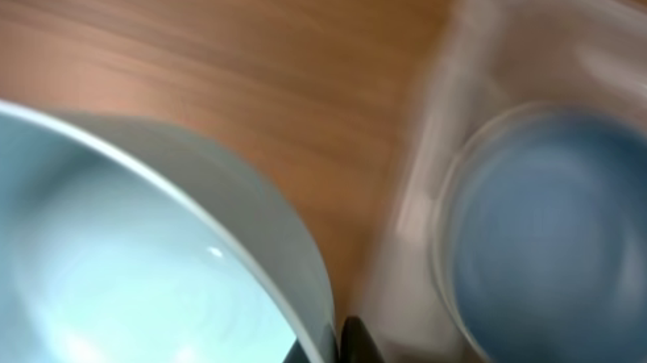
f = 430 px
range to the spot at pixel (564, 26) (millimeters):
381
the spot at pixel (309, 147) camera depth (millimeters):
356
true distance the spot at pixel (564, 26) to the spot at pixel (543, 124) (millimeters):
100
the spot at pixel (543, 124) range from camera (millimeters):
359
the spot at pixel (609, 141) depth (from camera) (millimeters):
330
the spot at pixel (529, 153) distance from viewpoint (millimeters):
370
